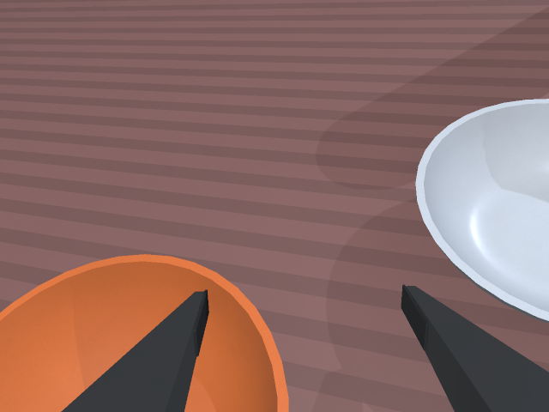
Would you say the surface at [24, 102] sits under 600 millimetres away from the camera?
yes

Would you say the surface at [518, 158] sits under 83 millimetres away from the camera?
no

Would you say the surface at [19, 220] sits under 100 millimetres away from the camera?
no

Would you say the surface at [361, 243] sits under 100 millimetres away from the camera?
no

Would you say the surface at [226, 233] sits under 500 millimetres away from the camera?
yes

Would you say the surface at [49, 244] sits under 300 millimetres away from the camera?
yes

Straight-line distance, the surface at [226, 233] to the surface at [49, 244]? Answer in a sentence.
The actual distance between the surface at [226, 233] and the surface at [49, 244] is close to 90 millimetres.

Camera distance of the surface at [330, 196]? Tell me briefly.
The depth of the surface at [330, 196] is 211 millimetres.

